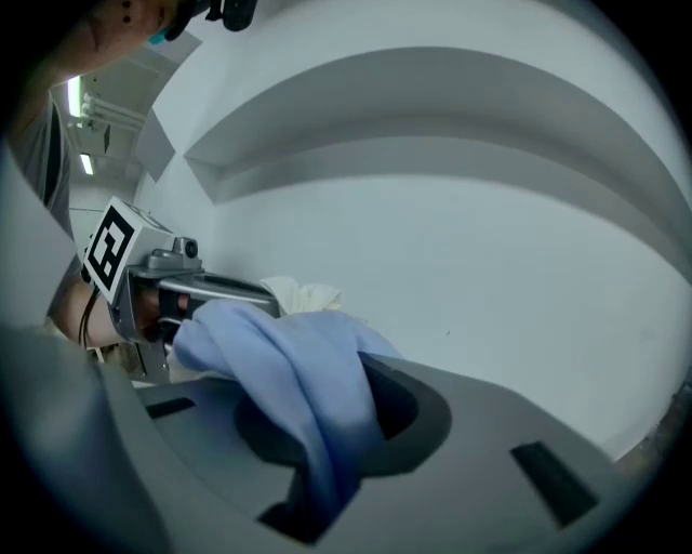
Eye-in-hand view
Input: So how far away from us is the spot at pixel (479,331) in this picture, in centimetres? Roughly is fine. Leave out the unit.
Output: 24
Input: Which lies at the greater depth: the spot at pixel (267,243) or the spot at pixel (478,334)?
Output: spot at pixel (267,243)
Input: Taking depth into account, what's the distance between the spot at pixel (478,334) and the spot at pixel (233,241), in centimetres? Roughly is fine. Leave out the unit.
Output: 66
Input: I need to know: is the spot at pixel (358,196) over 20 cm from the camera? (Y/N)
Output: Y
